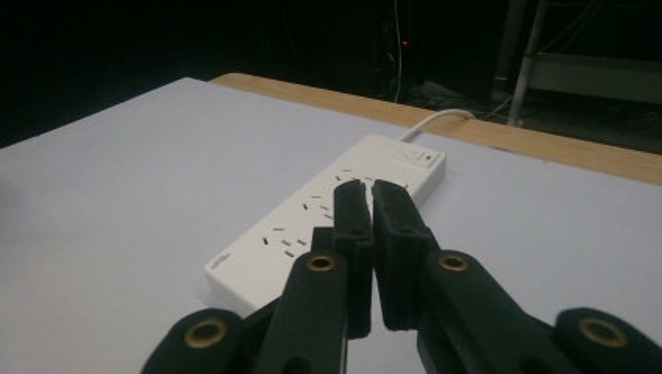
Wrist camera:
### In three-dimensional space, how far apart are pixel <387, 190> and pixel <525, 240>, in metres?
Just about 0.212 metres.

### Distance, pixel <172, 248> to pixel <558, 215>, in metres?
0.319 metres

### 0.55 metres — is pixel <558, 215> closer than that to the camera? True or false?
True.

